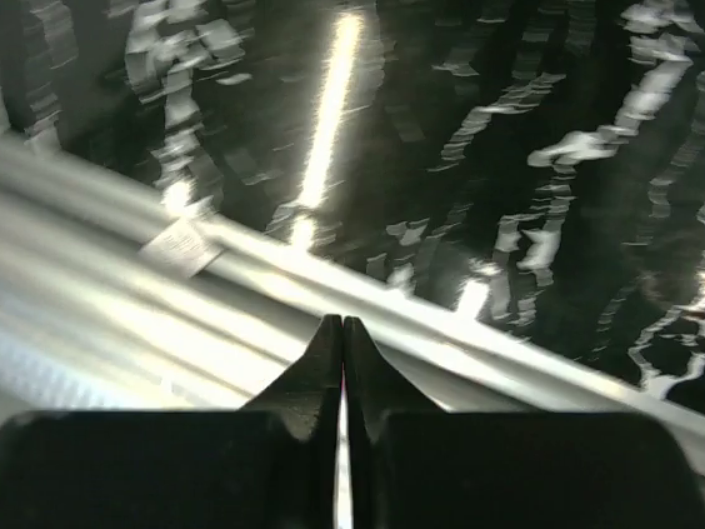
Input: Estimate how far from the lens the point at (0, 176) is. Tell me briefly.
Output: 266 millimeters.
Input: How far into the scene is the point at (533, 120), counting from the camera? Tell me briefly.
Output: 169 millimeters from the camera.
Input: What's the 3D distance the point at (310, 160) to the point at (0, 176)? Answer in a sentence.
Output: The distance is about 189 millimeters.
